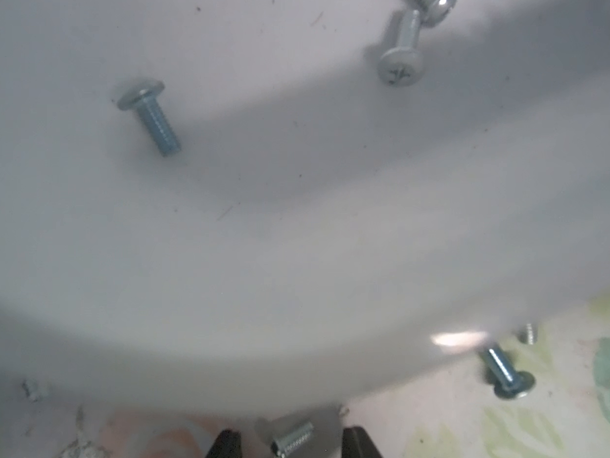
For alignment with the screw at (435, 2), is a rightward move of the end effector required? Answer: yes
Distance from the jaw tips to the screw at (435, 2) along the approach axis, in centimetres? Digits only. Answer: 4.3
